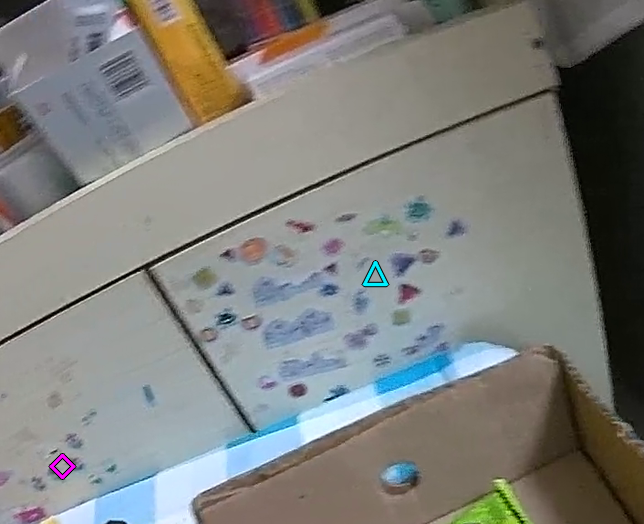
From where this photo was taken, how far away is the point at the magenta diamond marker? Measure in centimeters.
45.3 cm
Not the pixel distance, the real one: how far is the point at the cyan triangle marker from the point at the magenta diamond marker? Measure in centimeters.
26.3 cm
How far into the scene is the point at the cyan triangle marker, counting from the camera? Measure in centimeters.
42.6 cm
